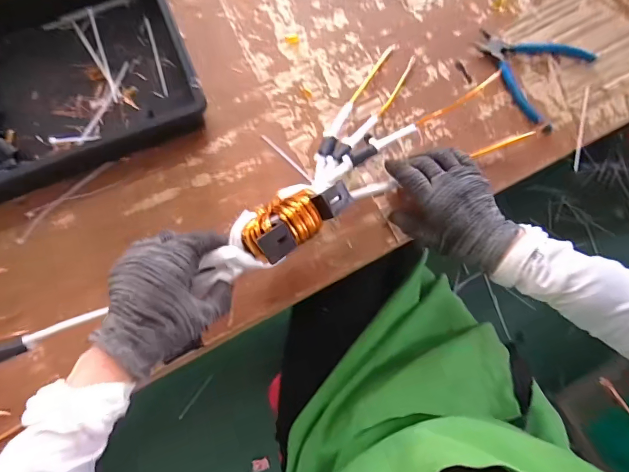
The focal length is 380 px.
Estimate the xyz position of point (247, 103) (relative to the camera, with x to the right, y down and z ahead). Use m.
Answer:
(-0.087, -0.171, 0.490)

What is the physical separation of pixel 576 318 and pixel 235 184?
0.399 metres

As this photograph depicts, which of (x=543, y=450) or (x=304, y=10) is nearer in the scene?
(x=543, y=450)

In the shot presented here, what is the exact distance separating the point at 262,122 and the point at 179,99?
111 mm

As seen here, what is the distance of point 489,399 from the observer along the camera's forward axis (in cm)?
45.5

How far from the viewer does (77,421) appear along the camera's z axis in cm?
27.1

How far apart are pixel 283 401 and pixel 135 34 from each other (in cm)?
54.5

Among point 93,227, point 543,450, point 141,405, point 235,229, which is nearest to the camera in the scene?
point 543,450

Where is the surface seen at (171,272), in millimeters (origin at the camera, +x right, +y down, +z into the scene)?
(-115, 29, 306)

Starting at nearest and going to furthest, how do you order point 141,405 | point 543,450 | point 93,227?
point 543,450, point 93,227, point 141,405

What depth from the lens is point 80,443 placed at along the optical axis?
0.271 m

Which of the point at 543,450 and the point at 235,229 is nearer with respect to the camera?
the point at 543,450

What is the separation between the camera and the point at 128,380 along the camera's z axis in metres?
0.296

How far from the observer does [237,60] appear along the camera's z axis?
19.72 inches

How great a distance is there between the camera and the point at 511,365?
1.744 feet

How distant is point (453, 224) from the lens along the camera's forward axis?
386 millimetres

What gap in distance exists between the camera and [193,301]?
1.054 feet

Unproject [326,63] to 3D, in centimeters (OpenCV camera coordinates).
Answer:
(1.6, -22.6, 49.8)

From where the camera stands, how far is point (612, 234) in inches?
46.16

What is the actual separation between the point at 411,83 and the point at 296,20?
0.176 meters

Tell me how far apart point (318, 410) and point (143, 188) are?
1.155 feet

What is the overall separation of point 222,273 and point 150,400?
888 mm

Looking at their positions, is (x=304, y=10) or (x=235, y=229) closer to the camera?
(x=235, y=229)
